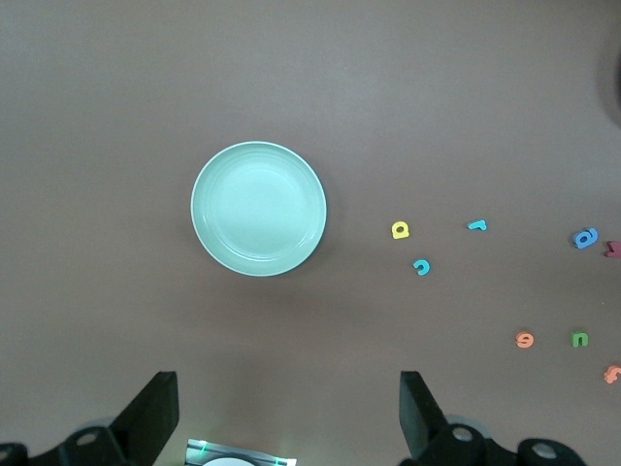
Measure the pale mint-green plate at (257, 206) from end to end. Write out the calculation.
Physical span ≈ 19.7 cm
Edge pixels: (191, 209), (326, 209)
Apparent span = 326 − 191 = 135 px
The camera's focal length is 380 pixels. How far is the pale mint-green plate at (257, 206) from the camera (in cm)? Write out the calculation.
Distance = focal length × physical span ÷ apparent span = 380 × 19.7 ÷ 135 = 55.5 cm
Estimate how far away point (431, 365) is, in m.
0.626
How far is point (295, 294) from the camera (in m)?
0.603
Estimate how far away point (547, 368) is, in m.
0.622
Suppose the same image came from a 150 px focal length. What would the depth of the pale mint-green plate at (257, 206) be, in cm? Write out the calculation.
Distance = focal length × physical span ÷ apparent span = 150 × 19.7 ÷ 135 = 21.9 cm
